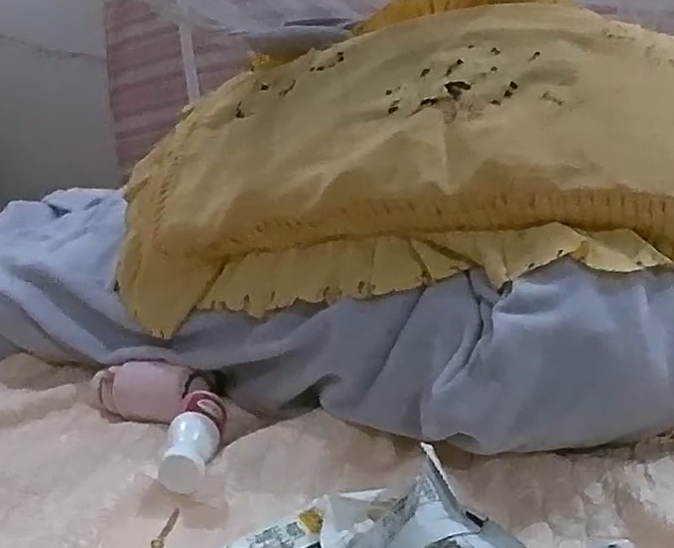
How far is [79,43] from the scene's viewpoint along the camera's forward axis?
1.700 meters

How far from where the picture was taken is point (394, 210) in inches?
19.23

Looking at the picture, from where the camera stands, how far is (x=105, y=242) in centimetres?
78.9

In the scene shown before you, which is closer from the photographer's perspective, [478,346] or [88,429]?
[478,346]

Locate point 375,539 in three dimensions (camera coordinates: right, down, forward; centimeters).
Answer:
(1.7, 13.4, 29.2)

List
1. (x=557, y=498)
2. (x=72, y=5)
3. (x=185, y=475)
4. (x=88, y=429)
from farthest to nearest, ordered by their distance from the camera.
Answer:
(x=72, y=5) → (x=88, y=429) → (x=185, y=475) → (x=557, y=498)

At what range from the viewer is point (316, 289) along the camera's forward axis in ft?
1.703

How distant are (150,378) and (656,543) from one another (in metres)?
0.493

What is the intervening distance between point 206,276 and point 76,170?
1467 mm

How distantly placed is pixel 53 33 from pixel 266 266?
5.407 feet

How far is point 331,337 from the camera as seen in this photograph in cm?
49.6

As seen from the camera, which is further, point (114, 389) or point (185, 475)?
point (114, 389)

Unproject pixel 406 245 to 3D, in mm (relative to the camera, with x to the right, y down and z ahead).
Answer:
(56, -23, 506)

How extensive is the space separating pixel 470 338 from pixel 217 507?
24.9 cm

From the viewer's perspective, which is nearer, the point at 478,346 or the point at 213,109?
the point at 478,346

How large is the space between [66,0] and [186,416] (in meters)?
1.711

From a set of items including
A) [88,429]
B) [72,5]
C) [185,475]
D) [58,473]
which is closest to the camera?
[185,475]

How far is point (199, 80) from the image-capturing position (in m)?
1.508

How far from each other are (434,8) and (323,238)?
28.2cm

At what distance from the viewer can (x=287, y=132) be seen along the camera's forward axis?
1.898 feet

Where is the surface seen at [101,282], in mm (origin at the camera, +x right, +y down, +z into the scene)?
(-289, -3, 714)

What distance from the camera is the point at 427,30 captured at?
1.910 ft

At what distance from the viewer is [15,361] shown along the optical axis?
80.7cm
